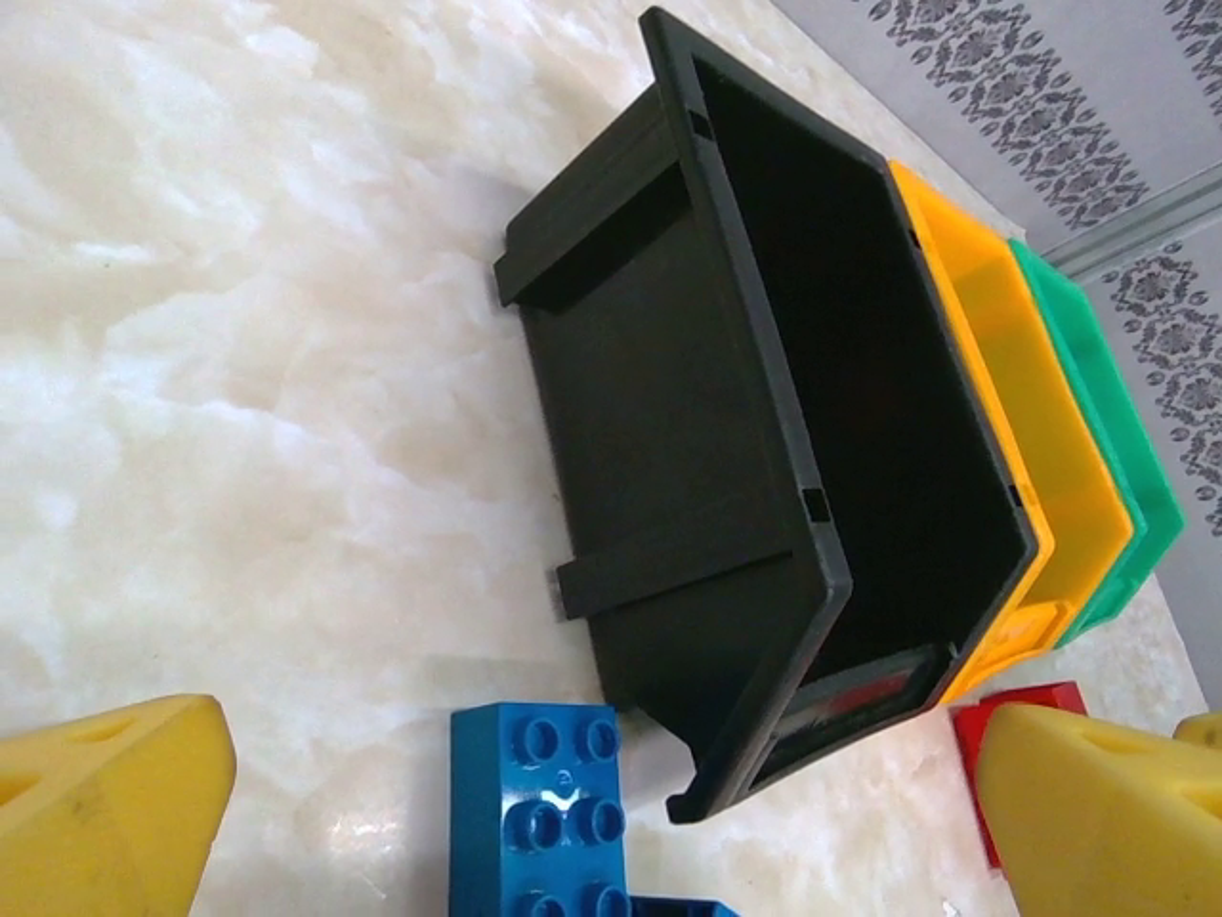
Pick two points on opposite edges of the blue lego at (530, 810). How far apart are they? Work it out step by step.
Actual span ~ 3.5 cm
Opposite edges: (451, 810), (621, 810)
Span in the image = 621 - 451 = 170 px
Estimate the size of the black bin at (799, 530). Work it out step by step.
Actual span ~ 17.1 cm
Opposite edges: (618, 117), (863, 735)
Span in the image = sqrt((863 - 618)**2 + (735 - 117)**2) = 665 px
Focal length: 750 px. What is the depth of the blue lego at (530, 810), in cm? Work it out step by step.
Distance = focal length * actual span / span in the image = 750 * 3.5 / 170 = 15.4 cm
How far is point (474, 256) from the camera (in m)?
0.22
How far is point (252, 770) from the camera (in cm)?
13.5
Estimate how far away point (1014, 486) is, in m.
0.22
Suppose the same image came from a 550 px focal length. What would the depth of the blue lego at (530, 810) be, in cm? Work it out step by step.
Distance = focal length * actual span / span in the image = 550 * 3.5 / 170 = 11.3 cm
